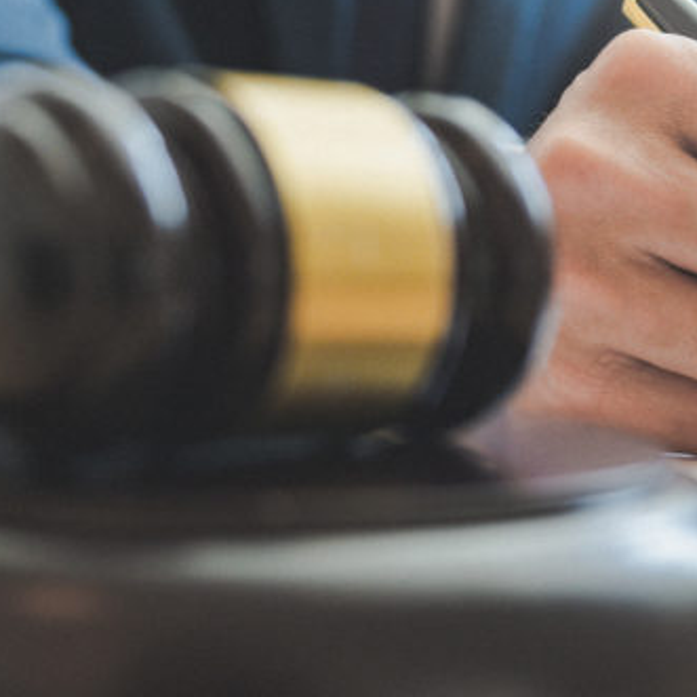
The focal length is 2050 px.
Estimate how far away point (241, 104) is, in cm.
26.6
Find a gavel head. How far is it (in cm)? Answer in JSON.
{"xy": [226, 257], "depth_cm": 25.7}
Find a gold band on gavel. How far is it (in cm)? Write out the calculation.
Position in the image: (352, 247)
Edges: (331, 83), (377, 420)
Size in the image = √((377 - 331)² + (420 - 83)²) = 340 px
Actual size ≈ 4.4 cm
Depth = focal length · actual size / size in the image = 2050 · 4.4 / 340 = 26.5 cm
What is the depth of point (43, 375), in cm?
25.6
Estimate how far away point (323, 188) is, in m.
0.260
